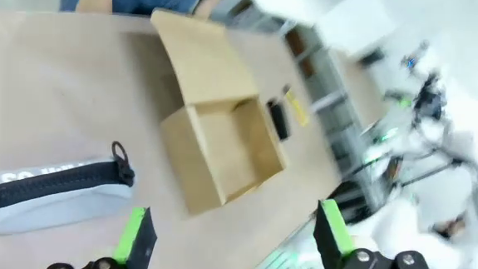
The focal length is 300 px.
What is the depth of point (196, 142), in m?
0.508
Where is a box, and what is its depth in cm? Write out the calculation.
Position in the image: (220, 136)
Opposite edges: (172, 13), (241, 195)
Size in pixels = √((241 − 172)² + (195 − 13)²) = 195 px
True size ≈ 40.6 cm
Distance = focal length × true size ÷ size in pixels = 300 × 40.6 ÷ 195 = 62.5 cm
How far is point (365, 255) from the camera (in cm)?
8.7
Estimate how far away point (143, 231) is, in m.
0.121
